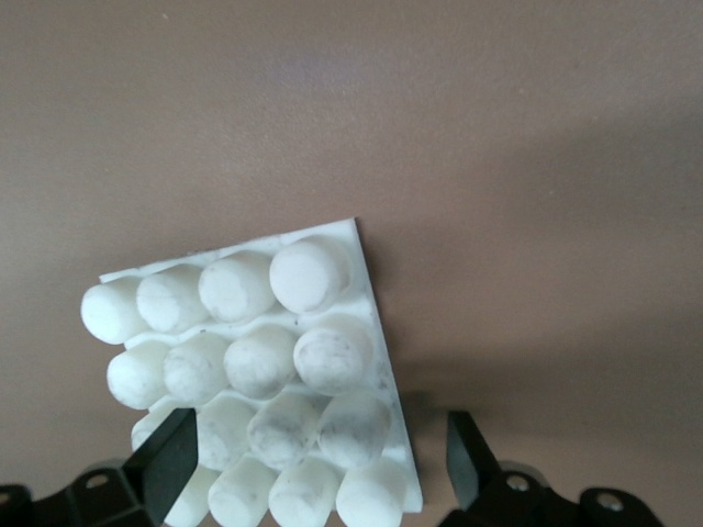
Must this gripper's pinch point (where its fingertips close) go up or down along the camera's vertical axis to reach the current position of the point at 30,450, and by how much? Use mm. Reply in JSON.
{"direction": "down", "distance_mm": 53}

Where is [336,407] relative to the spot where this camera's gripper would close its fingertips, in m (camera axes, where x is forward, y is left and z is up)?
(0.001, -0.004, 0.004)

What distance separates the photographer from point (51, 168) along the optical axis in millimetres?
196

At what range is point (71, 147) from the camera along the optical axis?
18.9 centimetres

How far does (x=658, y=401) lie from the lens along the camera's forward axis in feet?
0.473

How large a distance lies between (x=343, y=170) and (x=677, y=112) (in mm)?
104

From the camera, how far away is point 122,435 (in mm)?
229

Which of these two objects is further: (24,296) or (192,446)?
(24,296)

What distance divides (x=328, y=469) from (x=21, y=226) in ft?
0.629

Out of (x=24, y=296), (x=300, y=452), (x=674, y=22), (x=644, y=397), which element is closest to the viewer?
(x=674, y=22)

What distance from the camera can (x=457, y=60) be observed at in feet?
0.445

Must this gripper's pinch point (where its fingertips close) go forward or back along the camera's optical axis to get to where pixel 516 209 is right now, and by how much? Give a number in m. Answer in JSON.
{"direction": "back", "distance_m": 0.022}

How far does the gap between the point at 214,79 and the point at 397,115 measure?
0.073m

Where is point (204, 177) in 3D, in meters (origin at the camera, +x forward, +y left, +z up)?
(0.174, 0.061, 0.036)

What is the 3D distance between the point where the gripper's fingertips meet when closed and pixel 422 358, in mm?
44

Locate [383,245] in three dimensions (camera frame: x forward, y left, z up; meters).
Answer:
(0.159, -0.011, 0.007)

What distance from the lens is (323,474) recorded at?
7.13 inches

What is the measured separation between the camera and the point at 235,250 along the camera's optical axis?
0.579 ft

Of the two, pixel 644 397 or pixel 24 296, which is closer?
pixel 644 397

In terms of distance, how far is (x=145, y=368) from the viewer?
0.607 ft

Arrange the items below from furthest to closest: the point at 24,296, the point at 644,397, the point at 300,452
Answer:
1. the point at 24,296
2. the point at 300,452
3. the point at 644,397

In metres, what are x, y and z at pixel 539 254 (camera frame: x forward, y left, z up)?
(0.143, -0.063, 0.004)

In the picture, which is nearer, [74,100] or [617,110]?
[617,110]

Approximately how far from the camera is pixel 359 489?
0.167 metres

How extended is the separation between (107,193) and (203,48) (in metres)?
0.080

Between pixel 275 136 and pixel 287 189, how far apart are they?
0.020 m

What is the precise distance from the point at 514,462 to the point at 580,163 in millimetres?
109
